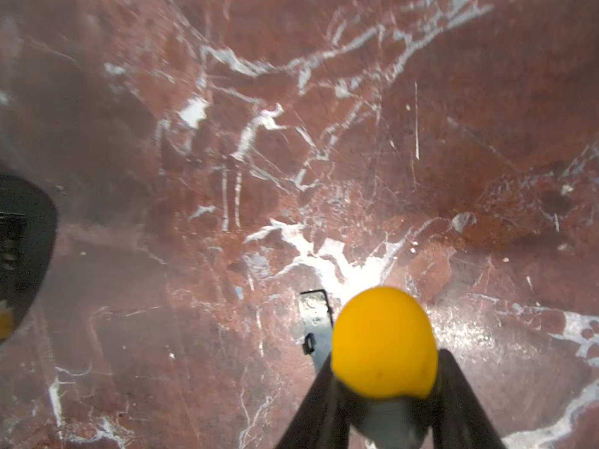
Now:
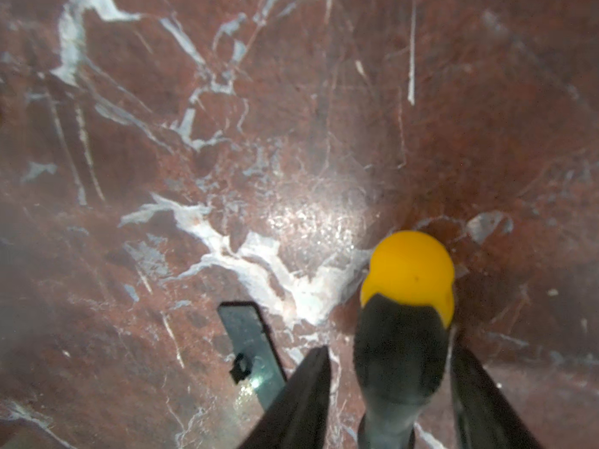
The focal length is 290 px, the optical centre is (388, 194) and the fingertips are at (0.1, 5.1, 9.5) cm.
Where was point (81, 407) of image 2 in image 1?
[165, 413]
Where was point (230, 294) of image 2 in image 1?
[308, 285]
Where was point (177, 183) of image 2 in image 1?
[287, 211]
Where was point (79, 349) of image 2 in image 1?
[183, 349]
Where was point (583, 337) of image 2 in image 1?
[530, 290]
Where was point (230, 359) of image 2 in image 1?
[300, 342]
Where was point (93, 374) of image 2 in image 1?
[187, 374]
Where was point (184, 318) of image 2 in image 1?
[272, 310]
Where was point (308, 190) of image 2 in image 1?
[363, 208]
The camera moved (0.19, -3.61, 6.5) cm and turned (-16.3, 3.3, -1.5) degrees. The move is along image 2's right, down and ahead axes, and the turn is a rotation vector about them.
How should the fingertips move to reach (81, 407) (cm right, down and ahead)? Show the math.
Match in image 1: (165, 413)
Lens distortion: small
Corrected for the turn = (165, 413) rotated by (16.3, -3.3, 1.5) degrees = (169, 305)
Shift in y = 305 - 407 = -102 px
Pixels from centre = 305 - 194 = 111 px
Depth = (focal length * move down - pixels from centre * move ahead) / shift = (290 * (-3.61) - 111 * 6.5) / (-102) = (-1046.9 - 721.5) / (-102) = -1768.4 / (-102) = 17.3 cm
Right of the camera: about -18.4 cm
Down from the camera: about 11.9 cm
From the fingertips = (right, down, depth) - fingertips = (-18.4, 11.9, 17.3) - (0.1, 5.1, 9.5) = (-18.5, 6.8, 7.8) cm
Between the fingers? no
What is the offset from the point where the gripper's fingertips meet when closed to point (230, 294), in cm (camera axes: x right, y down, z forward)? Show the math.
Match in image 1: (308, 285)
Lens distortion: small
Corrected for the turn = (308, 285) rotated by (16.3, -3.3, 1.5) degrees = (292, 198)
Shift in y = 198 - 294 = -96 px
Pixels from centre = 198 - 194 = 4 px
Depth = (focal length * move down - pixels from centre * move ahead) / shift = (290 * (-3.61) - 4 * 6.5) / (-96) = (-1046.9 - 26) / (-96) = -1072.9 / (-96) = 11.2 cm
Right of the camera: about -6.1 cm
Down from the camera: about 3.6 cm
From the fingertips = (right, down, depth) - fingertips = (-6.1, 3.6, 11.2) - (0.1, 5.1, 9.5) = (-6.2, -1.5, 1.7) cm
Between the fingers? no
